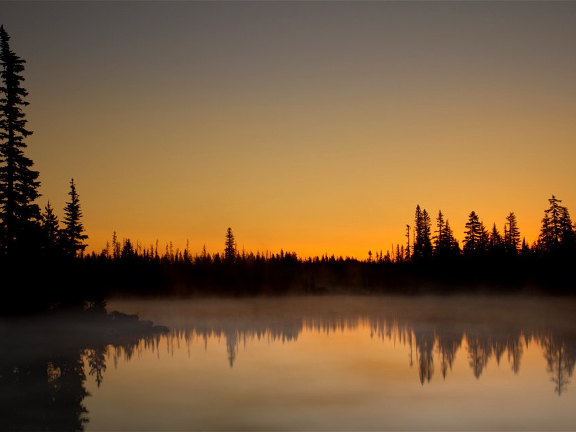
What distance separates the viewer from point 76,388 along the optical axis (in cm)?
2537

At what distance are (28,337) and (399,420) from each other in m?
26.7

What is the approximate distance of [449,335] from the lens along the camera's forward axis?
148 ft

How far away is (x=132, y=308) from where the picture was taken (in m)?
77.7

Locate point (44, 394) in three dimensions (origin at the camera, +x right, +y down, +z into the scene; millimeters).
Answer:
(-9162, 6733, 23689)

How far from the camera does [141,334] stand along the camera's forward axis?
4589 centimetres

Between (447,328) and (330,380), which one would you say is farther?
(447,328)

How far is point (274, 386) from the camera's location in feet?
85.8

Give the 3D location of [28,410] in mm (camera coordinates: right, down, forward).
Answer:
(-8536, 6376, 20645)

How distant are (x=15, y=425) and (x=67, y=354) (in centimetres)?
1659

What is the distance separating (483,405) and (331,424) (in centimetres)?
629

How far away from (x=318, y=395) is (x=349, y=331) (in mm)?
29385

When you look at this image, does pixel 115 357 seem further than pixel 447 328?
No

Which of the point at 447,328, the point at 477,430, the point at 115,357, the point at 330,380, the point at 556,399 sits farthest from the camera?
the point at 447,328

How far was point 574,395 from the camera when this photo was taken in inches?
946

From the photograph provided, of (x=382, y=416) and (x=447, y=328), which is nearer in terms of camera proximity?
(x=382, y=416)

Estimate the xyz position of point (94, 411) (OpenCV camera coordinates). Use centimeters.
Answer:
(-663, 669, 2147)

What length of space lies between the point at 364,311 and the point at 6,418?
196ft

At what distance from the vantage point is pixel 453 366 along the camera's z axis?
31163 mm

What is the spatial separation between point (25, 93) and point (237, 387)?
87.1 ft

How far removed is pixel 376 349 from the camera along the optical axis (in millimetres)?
39776

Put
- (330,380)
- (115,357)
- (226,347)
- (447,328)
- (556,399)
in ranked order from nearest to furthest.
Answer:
(556,399), (330,380), (115,357), (226,347), (447,328)

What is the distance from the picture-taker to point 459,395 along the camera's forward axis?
23.8 metres
